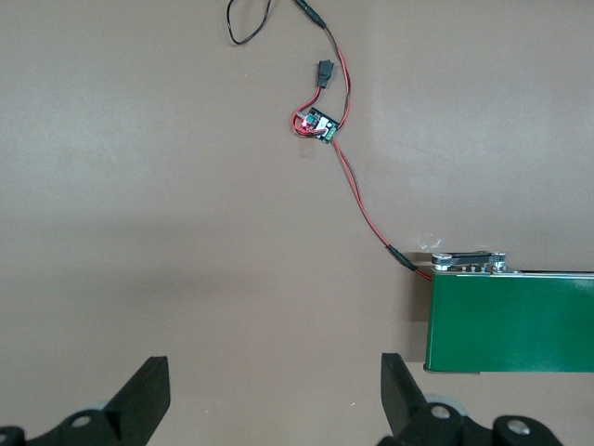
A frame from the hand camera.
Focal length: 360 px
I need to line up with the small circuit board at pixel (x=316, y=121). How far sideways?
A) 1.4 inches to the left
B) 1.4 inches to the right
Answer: B
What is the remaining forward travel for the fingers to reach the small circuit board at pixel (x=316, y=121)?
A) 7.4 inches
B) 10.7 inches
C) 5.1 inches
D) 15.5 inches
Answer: D
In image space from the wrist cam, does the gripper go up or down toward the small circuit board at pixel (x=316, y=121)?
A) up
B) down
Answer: A
